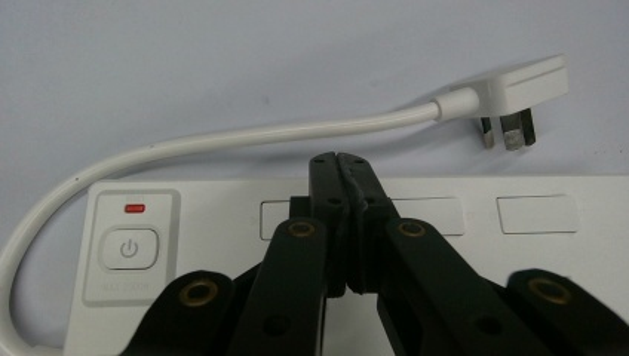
If the hand sits mid-frame, which side of it, left or right, has less room to spare because of the plug?
right
If a loop walks image rows from top to bottom, which of the power strip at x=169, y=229 or the plug does it hit last?
the power strip
If the image's left-right axis were kept as is, which side of the power strip would the plug be on: right or left?
right
